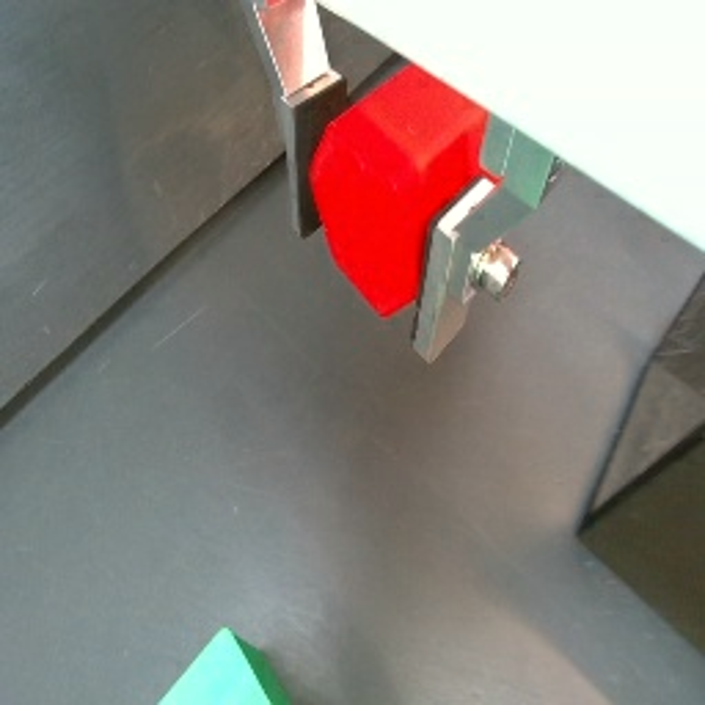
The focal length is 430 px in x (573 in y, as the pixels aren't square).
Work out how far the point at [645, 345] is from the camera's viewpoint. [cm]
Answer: roughly 20.8 centimeters
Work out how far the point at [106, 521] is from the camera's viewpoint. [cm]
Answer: roughly 17.5 centimeters
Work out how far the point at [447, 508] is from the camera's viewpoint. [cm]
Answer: roughly 17.7 centimeters
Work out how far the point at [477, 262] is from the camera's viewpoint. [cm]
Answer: roughly 11.4 centimeters
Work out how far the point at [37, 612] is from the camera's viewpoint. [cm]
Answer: roughly 16.1 centimeters
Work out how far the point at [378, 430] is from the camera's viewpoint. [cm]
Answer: roughly 19.1 centimeters
